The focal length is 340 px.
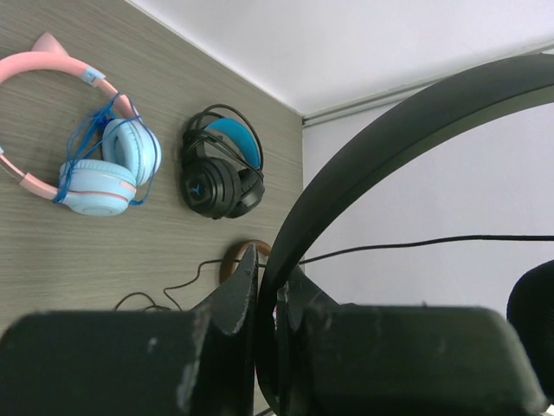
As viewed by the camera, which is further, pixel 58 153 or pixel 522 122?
pixel 522 122

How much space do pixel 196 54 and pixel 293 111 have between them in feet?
1.117

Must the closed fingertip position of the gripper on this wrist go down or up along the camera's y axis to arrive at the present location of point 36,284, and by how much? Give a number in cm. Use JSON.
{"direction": "down", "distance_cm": 6.9}

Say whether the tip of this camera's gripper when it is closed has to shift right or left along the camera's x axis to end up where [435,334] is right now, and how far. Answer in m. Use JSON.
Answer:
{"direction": "right", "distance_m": 0.019}

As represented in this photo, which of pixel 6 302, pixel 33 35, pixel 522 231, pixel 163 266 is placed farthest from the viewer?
pixel 522 231

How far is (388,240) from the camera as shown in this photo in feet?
2.684

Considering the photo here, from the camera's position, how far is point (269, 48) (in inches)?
26.77

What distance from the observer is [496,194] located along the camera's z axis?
700mm

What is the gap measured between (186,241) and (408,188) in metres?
0.531

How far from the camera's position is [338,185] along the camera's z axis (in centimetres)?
8.8

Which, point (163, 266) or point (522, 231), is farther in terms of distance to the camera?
point (522, 231)

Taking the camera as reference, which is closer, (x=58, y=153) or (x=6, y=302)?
(x=6, y=302)

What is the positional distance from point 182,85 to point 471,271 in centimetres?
68.4

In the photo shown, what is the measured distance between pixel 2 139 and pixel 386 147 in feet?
1.488

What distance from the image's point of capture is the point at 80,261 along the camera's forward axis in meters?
0.434

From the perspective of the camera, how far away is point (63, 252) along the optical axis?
16.50 inches

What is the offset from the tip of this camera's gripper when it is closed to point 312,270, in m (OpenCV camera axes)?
(0.096, 0.148, 0.776)

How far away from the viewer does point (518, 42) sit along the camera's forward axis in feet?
2.223

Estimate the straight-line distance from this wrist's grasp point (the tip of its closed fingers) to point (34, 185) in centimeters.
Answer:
34.3

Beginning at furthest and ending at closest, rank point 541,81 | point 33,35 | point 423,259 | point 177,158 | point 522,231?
point 423,259 → point 522,231 → point 177,158 → point 33,35 → point 541,81

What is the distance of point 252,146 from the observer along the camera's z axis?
2.240 ft

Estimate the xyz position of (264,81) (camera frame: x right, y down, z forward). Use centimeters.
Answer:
(-3.2, -30.0, 79.8)

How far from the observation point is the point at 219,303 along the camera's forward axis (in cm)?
8.5

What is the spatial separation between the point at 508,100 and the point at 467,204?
0.747 metres

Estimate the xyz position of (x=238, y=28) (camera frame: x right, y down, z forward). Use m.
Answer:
(-0.072, -0.333, 0.619)

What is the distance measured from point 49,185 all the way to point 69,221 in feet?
0.228

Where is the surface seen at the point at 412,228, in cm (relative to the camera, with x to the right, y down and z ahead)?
(31.4, 4.3, 79.0)
